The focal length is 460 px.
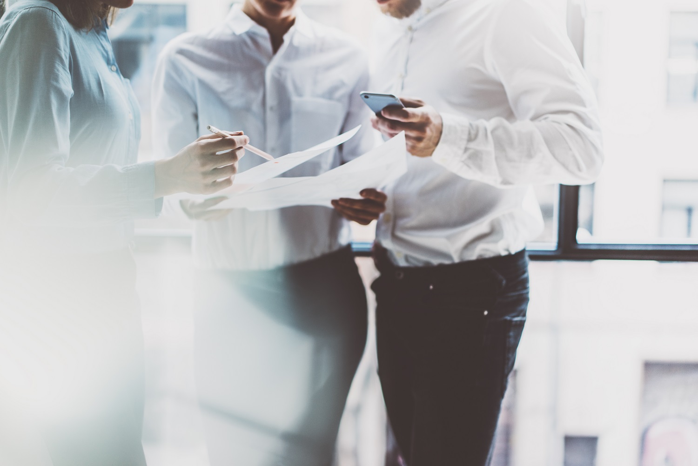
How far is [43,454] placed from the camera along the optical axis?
152 centimetres

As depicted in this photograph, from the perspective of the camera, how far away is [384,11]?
1.06 m

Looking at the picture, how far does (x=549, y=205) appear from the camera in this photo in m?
1.56

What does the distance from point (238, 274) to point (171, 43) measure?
59 centimetres

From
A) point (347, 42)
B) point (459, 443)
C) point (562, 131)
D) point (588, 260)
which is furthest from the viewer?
point (588, 260)

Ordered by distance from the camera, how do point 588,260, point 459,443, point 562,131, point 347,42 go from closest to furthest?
1. point 562,131
2. point 459,443
3. point 347,42
4. point 588,260

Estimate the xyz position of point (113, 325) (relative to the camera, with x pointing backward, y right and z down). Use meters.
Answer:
(-0.94, -0.48, 0.19)

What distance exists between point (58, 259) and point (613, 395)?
1774 millimetres

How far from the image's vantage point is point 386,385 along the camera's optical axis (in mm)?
1169

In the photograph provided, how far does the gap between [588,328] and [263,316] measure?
1.17 meters

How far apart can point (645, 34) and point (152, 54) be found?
1.66 m

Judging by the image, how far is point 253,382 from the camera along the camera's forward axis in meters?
1.22

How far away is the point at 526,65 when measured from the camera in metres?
0.87

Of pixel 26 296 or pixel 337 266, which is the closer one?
pixel 26 296

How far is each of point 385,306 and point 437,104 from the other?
19.0 inches

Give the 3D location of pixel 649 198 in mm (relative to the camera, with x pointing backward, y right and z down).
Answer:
(-1660, 1085, -126)

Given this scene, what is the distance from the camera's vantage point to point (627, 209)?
165 cm

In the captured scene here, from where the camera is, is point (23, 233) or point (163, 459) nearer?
point (23, 233)

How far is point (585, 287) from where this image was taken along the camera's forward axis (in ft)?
5.27

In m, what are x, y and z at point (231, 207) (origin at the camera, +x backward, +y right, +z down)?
(-1.06, -0.27, -0.06)

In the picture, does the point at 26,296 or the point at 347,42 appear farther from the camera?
the point at 347,42

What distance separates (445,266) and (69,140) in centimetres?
77

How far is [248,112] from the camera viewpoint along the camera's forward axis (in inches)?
43.6
